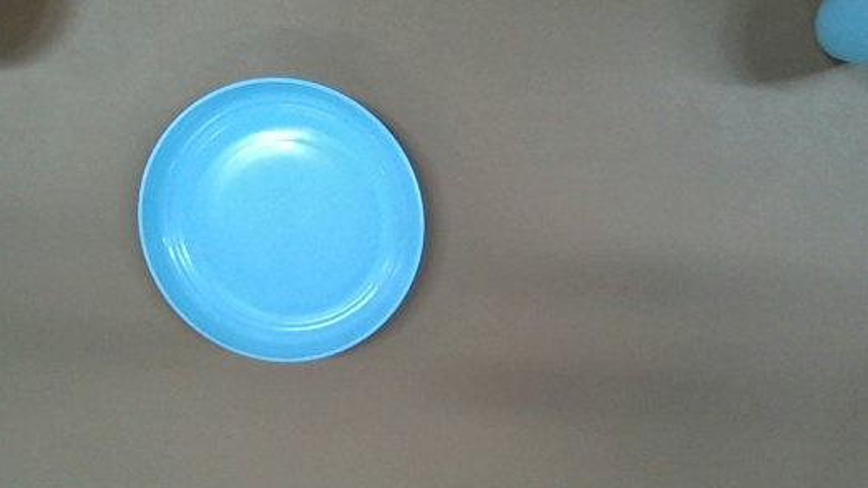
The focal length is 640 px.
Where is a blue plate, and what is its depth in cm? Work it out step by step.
Location: (281, 201)
Edge pixels: (281, 78), (281, 361)
Apparent size = 361 - 78 = 283 px
Actual size ~ 20.1 cm
Depth = focal length * actual size / apparent size = 640 * 20.1 / 283 = 45.5 cm
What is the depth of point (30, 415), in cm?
50.7
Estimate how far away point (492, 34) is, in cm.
44.2
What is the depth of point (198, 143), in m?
0.448
